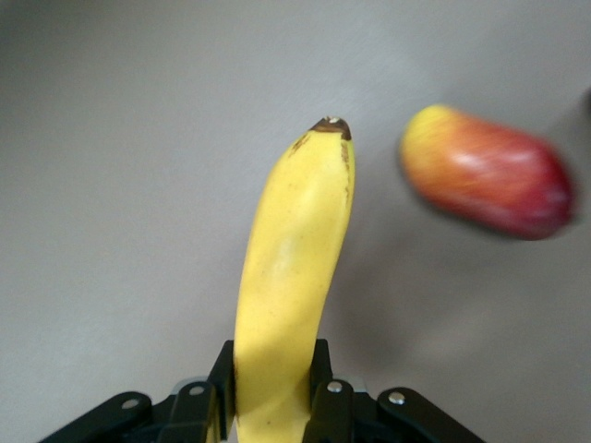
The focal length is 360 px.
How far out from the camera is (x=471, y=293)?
0.921 feet

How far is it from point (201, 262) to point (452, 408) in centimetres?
24.2

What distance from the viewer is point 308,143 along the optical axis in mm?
133

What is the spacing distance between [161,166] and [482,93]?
0.816 ft

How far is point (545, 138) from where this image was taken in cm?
25.9

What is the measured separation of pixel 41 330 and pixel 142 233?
13.6 centimetres

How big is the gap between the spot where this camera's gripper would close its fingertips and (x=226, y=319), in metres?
0.15

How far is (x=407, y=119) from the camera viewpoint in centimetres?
26.3

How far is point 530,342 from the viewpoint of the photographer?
0.28 metres

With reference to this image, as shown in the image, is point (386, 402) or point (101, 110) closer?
point (386, 402)

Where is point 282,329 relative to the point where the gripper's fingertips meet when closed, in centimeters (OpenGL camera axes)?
(0.4, 2.5, 3.5)

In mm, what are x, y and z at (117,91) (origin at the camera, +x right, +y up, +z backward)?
(-141, 104, -276)

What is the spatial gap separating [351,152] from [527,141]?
14.7 centimetres

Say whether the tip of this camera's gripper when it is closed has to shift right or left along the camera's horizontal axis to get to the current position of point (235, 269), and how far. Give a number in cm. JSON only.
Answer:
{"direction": "left", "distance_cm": 4.2}

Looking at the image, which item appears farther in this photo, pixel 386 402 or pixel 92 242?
pixel 92 242

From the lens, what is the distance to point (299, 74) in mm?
264

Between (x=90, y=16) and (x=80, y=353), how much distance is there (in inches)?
11.03

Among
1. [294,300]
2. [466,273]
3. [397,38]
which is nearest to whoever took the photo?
[294,300]

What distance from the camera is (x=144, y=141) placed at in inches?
11.08

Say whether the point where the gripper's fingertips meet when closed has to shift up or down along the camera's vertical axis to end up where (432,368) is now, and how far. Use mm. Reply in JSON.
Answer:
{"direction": "down", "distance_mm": 56}

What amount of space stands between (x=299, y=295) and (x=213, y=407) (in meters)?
0.04

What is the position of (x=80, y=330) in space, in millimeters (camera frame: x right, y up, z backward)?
(-193, -93, -315)

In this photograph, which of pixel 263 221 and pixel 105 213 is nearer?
pixel 263 221

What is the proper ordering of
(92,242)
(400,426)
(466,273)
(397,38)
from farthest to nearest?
(92,242) > (466,273) > (397,38) > (400,426)

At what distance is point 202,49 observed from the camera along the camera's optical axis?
0.27 metres

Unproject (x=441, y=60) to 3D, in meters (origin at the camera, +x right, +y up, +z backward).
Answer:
(0.103, 0.119, -0.255)

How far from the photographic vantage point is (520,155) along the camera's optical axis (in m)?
0.21
